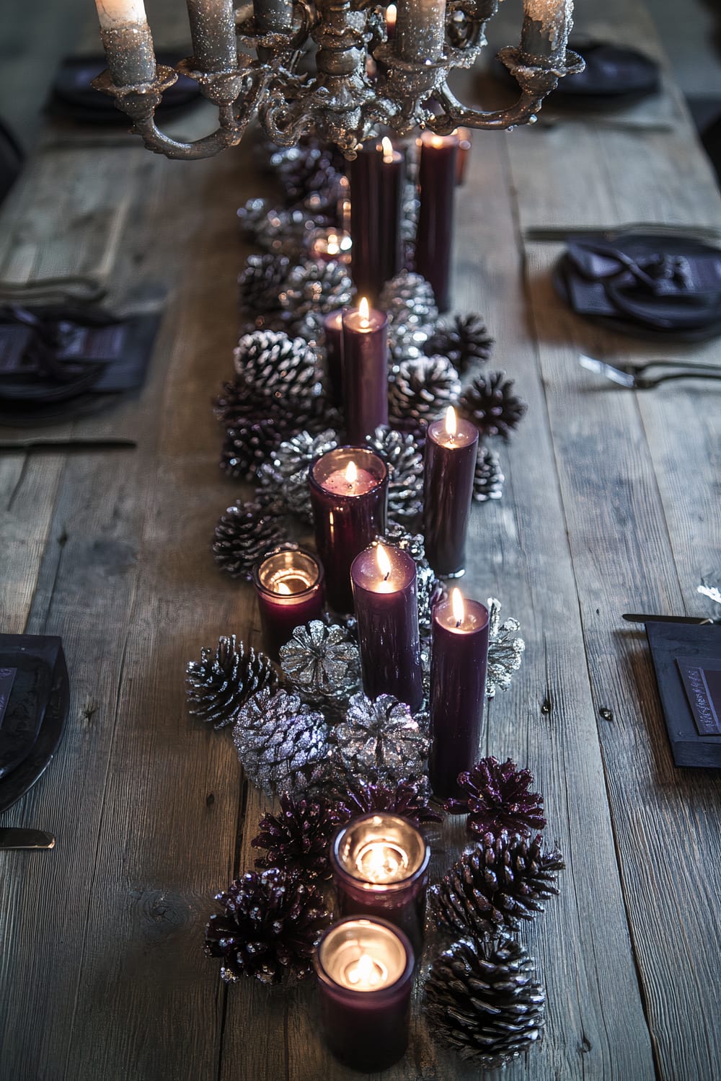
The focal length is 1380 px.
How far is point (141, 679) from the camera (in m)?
0.98
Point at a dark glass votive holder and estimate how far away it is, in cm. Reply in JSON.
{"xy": [345, 514], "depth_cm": 93.2}
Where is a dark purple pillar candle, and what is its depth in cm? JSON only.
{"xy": [456, 689], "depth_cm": 83.0}
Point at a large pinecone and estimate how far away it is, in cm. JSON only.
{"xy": [485, 1000], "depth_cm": 76.2}
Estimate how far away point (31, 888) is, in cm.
86.1
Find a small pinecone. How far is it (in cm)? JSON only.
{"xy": [496, 886], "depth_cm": 80.9}
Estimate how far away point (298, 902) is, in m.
0.80
